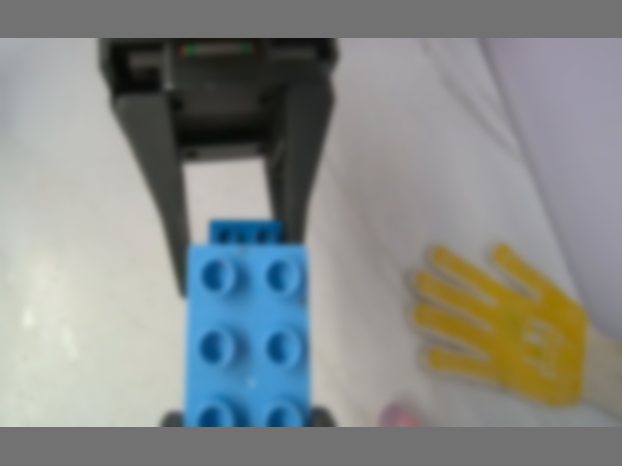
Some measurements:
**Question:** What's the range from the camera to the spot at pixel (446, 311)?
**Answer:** Approximately 0.396 m

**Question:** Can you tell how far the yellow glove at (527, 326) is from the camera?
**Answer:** Approximately 0.412 m

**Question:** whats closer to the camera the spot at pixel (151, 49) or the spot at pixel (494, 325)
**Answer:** The spot at pixel (151, 49)

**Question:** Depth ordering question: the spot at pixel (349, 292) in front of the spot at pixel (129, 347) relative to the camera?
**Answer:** Nope

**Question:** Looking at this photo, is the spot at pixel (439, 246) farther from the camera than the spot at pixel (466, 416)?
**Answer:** Yep

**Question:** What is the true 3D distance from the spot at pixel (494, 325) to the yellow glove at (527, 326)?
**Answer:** Approximately 0.035 m

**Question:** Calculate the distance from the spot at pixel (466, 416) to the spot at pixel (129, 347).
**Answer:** Approximately 0.326 m

